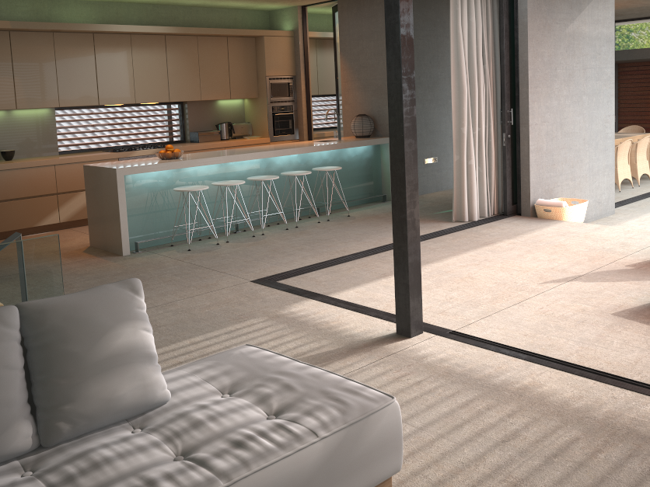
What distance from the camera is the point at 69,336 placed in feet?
8.15

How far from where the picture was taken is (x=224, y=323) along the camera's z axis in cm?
485

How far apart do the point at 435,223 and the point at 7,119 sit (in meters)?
5.50

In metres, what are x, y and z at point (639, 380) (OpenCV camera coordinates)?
(1.65, 0.71, 3.69)

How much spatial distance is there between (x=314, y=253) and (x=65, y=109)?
4620 millimetres

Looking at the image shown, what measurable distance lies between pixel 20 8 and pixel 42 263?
6756mm

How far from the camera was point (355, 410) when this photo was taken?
8.43ft

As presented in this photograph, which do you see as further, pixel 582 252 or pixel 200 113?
pixel 200 113

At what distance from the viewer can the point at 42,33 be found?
27.3 ft

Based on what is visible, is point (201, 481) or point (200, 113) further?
point (200, 113)

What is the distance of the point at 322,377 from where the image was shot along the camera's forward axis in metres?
2.86

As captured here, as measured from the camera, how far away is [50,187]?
8476mm

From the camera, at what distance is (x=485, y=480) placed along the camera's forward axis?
2.83 meters

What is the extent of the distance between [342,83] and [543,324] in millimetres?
6328

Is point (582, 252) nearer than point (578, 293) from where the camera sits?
No

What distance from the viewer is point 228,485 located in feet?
7.11

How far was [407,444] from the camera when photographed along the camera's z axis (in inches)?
123

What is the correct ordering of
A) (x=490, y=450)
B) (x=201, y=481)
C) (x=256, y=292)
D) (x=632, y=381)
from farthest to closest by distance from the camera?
1. (x=256, y=292)
2. (x=632, y=381)
3. (x=490, y=450)
4. (x=201, y=481)

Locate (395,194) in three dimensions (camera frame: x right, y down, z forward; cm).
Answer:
(44, -30, 426)

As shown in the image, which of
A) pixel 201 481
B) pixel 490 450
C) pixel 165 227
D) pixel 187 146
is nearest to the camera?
pixel 201 481

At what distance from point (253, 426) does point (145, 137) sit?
824 cm

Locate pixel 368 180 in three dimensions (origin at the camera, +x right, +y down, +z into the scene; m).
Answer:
(0.61, -0.88, 9.57)

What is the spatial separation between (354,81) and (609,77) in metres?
3.51
